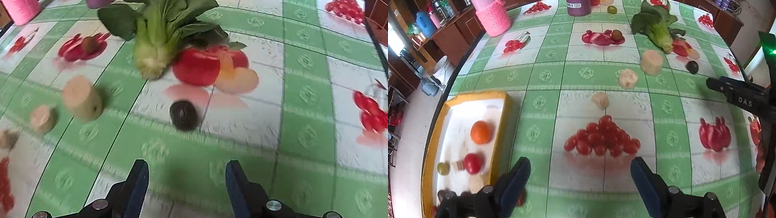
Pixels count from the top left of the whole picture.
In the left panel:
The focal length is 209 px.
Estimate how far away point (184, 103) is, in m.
0.164
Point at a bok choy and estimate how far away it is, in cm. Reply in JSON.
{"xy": [159, 28], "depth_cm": 19.2}
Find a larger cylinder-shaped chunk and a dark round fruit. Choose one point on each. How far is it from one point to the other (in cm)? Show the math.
Larger cylinder-shaped chunk: pixel (83, 97), depth ≈ 16.8 cm
Dark round fruit: pixel (183, 116), depth ≈ 16.1 cm
Offset in the image plane ≈ 9.0 cm
Depth offset = 16.8 - 16.1 = 0.7 cm
Total distance = sqrt(offset in the image plane^2 + depth offset^2) = sqrt(9.0^2 + 0.7^2) = 9.0 cm
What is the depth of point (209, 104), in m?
0.187
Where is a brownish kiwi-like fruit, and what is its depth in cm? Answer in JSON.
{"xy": [90, 43], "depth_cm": 23.3}
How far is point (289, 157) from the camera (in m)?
0.152
